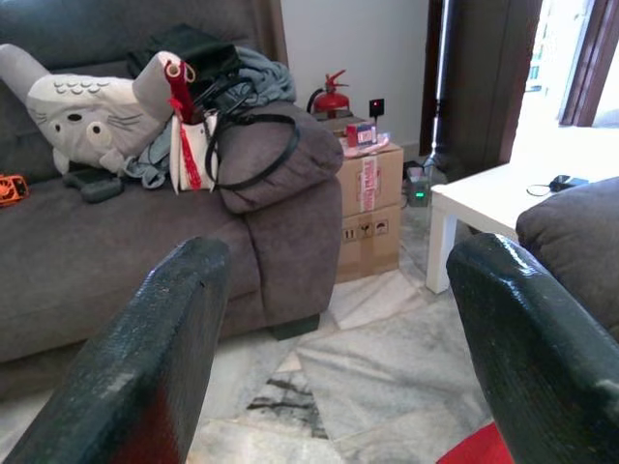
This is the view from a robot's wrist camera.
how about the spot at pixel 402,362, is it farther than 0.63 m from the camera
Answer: yes
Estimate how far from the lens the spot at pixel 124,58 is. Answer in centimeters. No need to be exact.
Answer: 113
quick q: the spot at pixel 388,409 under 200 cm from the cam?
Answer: yes
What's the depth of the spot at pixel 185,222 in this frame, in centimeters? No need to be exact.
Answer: 84
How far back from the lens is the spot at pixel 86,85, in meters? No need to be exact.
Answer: 0.94
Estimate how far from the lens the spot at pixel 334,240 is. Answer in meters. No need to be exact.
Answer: 0.93
